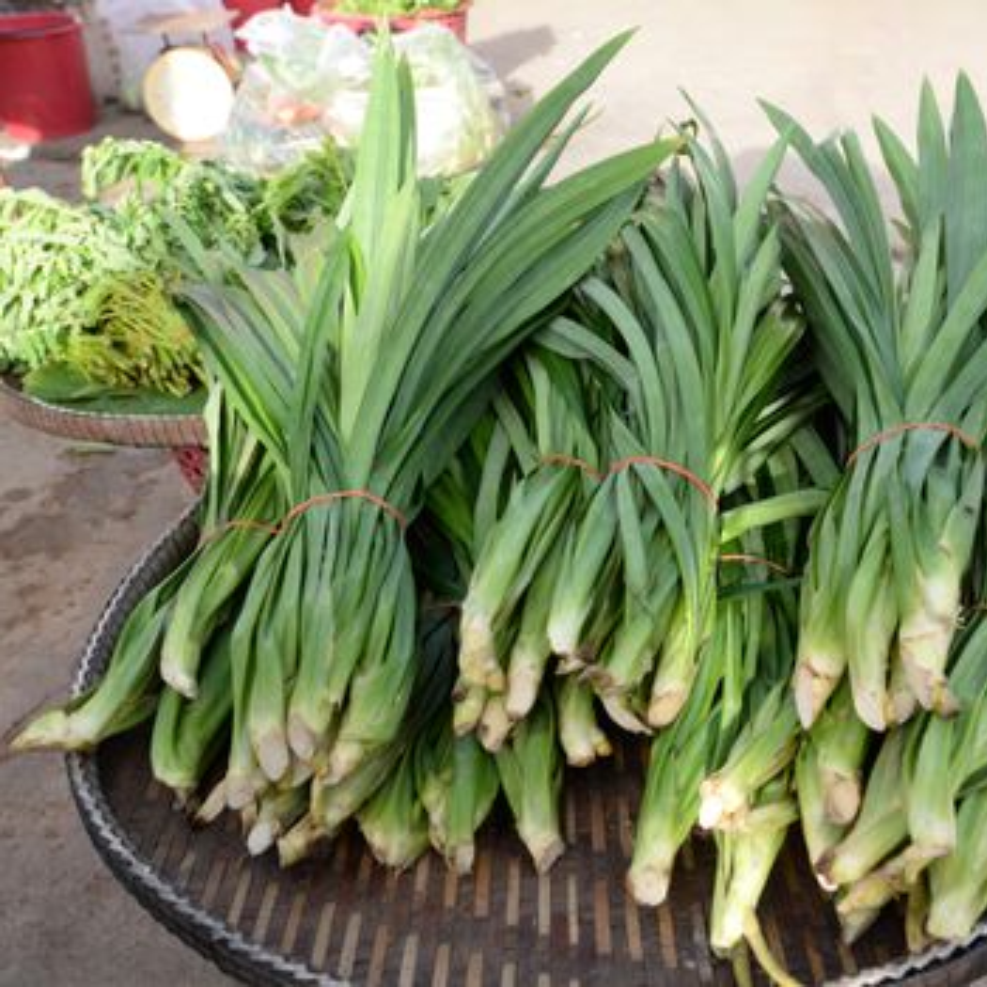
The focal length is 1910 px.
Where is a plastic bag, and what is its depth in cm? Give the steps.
Position in the image: (336, 94)
Edges: (241, 86), (497, 102)
Apparent size = √((497 - 241)² + (102 - 86)²) = 256 px
Real size ≈ 34.0 cm
Distance from the camera = focal length · real size / apparent size = 1910 · 34.0 / 256 = 253.7 cm
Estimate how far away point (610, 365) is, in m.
1.400
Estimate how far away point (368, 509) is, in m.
1.371
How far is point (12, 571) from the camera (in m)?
1.957
